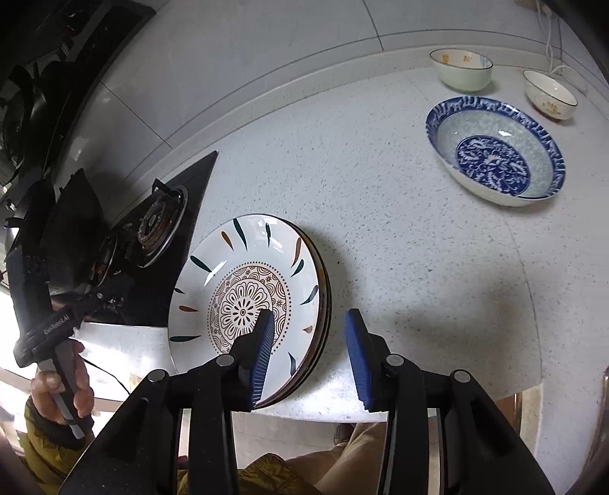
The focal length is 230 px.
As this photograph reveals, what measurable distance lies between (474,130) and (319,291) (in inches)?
10.61

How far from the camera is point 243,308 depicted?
9.57 inches

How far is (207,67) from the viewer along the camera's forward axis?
0.347 meters

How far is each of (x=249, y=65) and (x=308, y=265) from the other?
0.453 metres

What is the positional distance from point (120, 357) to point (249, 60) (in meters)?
0.686

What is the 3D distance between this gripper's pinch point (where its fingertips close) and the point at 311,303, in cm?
6.9

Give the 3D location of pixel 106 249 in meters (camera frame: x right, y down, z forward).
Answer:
(-0.684, -0.027, 0.583)

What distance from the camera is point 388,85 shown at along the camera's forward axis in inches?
13.20

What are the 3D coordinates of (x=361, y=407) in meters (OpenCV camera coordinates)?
(0.046, 0.125, 0.161)

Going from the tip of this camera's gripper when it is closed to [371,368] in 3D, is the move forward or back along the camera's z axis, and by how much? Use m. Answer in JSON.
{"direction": "back", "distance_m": 0.053}

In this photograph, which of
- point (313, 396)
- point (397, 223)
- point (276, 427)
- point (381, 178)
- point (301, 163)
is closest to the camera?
point (313, 396)

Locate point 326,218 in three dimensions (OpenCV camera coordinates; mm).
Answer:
(23, -43, 262)

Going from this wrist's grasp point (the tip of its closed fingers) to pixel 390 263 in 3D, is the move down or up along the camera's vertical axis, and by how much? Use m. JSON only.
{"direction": "up", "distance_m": 0.031}

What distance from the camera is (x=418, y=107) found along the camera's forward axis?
279mm

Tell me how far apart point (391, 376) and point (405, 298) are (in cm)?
12.8

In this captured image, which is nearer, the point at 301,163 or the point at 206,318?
the point at 206,318

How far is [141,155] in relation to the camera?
21.18 inches

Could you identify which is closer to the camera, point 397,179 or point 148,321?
point 397,179

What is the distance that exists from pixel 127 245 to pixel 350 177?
0.634 m

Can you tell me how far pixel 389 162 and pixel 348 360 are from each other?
0.226 m

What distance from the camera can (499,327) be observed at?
137 mm

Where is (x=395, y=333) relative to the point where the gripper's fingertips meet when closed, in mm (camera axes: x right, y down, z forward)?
(73, 27, 49)

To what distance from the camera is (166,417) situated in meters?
0.050

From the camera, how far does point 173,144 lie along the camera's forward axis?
0.527 metres

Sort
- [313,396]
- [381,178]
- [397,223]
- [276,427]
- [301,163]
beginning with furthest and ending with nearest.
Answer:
[276,427], [301,163], [381,178], [397,223], [313,396]

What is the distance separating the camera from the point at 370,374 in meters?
0.074

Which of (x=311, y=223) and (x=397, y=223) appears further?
(x=311, y=223)
